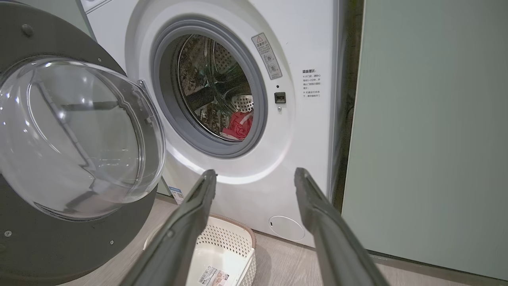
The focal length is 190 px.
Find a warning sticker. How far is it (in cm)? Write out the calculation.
Position in the image: (260, 40)
Edge pixels: (257, 35), (278, 77)
Apparent size = sqrt((278 - 257)**2 + (77 - 35)**2) = 47 px
True size ~ 8.2 cm
Distance = focal length * true size / apparent size = 190 * 8.2 / 47 = 33.1 cm
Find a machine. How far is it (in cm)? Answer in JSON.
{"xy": [217, 68], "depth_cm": 74.7}
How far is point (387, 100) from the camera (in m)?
0.305
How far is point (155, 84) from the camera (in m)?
0.512
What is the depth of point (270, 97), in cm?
39.7
